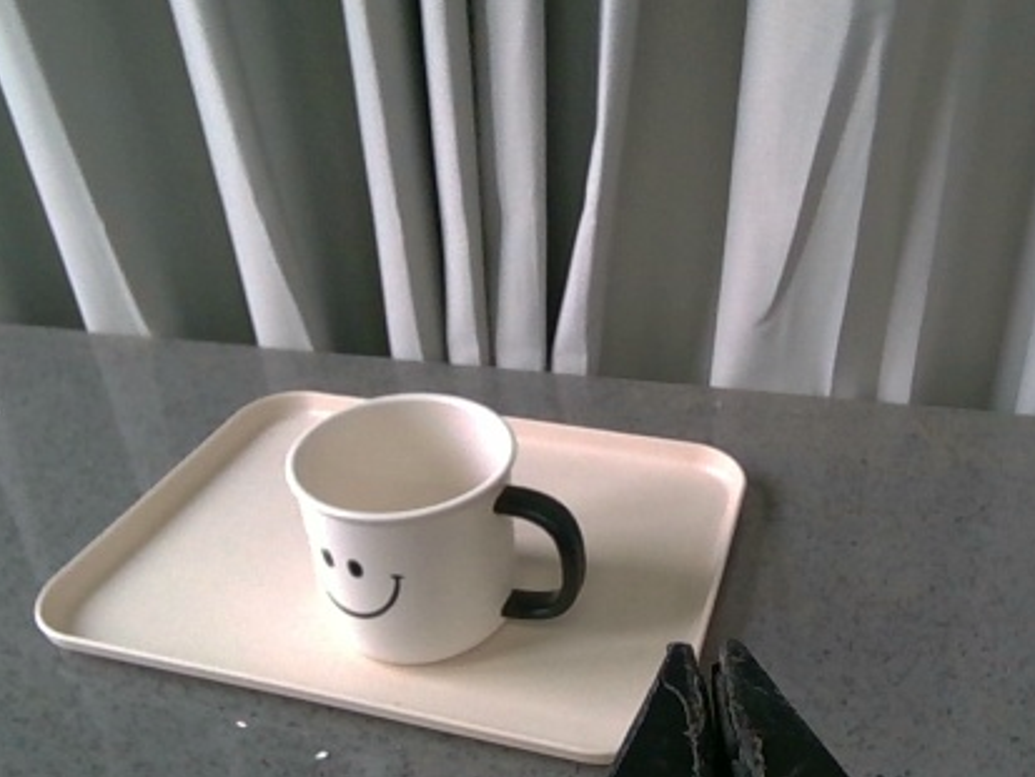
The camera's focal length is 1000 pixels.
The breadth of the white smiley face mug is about 0.09m.
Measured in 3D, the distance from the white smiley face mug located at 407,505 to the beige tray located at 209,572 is 0.11m.
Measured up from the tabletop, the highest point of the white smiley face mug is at 0.09m.
